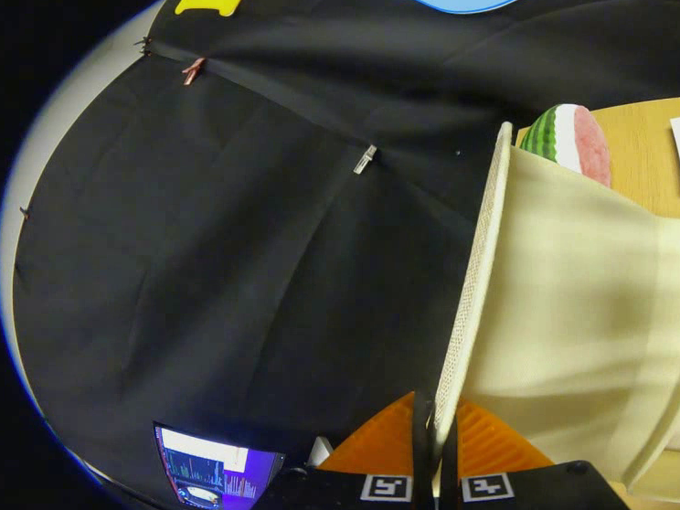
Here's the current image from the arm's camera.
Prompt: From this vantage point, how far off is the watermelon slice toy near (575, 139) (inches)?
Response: Looks like 11.9 inches.

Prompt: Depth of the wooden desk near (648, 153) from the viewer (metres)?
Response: Around 0.268 metres.

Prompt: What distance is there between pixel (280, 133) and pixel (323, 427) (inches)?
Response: It comes to 40.0 inches.

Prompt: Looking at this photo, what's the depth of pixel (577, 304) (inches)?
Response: It's roughly 5.7 inches from the lens.

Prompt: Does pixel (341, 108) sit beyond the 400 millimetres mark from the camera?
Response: Yes.

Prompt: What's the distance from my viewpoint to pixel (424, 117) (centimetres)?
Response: I'd estimate 72.6 centimetres.

